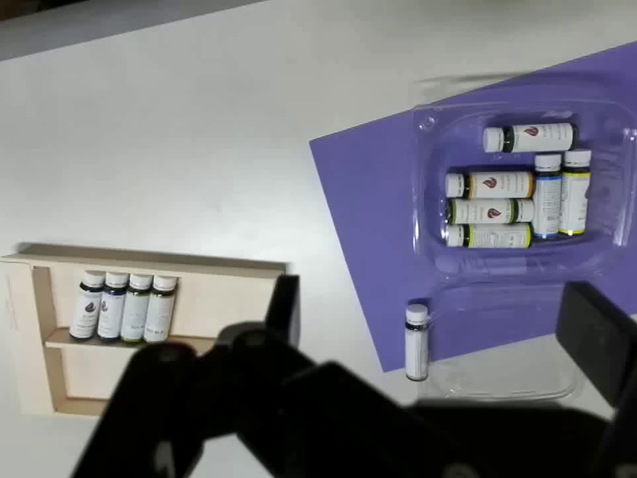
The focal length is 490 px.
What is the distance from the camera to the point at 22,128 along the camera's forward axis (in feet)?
1.60

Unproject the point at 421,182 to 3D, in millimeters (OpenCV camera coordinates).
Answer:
(99, -54, 467)

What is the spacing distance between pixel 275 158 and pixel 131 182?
0.15 m

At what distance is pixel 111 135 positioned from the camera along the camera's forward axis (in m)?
0.48

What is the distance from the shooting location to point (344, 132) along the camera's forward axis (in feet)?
1.51

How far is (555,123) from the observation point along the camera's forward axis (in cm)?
42.8

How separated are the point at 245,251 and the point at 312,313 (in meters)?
0.10

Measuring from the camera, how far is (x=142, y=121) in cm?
47.6

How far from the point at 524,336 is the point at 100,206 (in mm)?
459

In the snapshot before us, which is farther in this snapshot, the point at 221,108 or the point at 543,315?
the point at 543,315

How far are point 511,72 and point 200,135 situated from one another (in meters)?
0.29

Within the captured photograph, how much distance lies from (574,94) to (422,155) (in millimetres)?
145

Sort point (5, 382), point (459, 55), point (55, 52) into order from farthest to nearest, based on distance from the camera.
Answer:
point (5, 382) > point (55, 52) > point (459, 55)

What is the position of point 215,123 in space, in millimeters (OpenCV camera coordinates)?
(-97, -110, 470)

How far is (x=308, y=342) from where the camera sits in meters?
0.53

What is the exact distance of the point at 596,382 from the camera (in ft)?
0.44

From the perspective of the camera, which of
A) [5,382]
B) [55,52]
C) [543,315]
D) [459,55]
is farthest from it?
[5,382]

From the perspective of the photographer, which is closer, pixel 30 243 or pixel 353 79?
pixel 353 79

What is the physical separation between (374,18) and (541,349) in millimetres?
373

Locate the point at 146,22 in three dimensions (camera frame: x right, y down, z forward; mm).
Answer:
(-155, -196, 450)

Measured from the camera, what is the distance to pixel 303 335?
1.725 ft

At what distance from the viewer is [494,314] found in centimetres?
49.9
